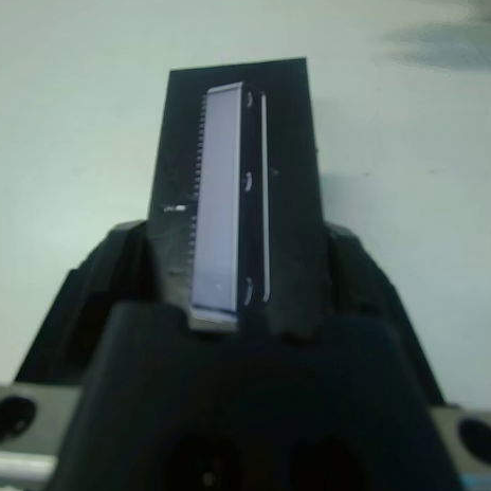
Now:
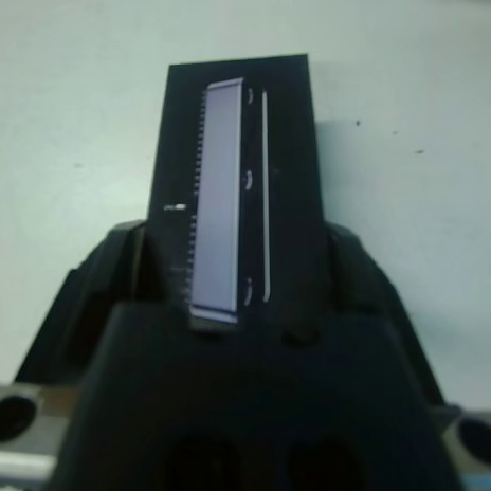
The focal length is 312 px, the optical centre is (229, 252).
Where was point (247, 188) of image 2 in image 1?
moved
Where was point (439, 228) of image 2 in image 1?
[386, 242]
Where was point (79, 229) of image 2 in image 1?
[63, 229]
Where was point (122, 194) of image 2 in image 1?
[108, 199]
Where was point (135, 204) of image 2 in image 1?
[120, 209]
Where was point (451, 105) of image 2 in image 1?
[393, 145]
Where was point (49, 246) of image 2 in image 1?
[30, 243]
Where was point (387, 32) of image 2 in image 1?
[342, 88]
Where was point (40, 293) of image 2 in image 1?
[14, 288]
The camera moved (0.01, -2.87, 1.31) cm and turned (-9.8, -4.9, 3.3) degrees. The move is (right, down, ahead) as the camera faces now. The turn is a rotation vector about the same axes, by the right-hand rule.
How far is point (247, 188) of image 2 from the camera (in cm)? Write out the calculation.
Match in image 1: it moved, so can't triangulate
Estimated depth ≈ 10.1 cm
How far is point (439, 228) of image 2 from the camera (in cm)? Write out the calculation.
Match in image 1: (386, 242)
Lens distortion: small
Corrected for the turn = (386, 242) rotated by (9.8, 4.9, -3.3) degrees = (423, 175)
Shift in y = 175 − 228 = -53 px
Pixels from centre = 175 − 252 = -77 px
Depth = (focal length × move down − pixels from centre × move ahead) / shift = (312 × (-2.87) − (-77) × 1.31) / (-53) = (-895.44 − (-100.87)) / (-53) = -794.57 / (-53) = 15.0 cm
